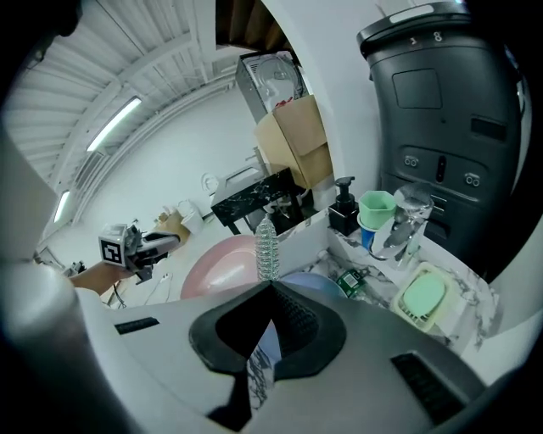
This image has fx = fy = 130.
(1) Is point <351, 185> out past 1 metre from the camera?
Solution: nope
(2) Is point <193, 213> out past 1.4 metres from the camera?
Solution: yep
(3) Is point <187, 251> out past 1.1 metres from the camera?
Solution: yep
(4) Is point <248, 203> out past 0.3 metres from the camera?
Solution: yep
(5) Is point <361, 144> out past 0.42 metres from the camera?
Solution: yep
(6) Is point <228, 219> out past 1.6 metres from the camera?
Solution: nope
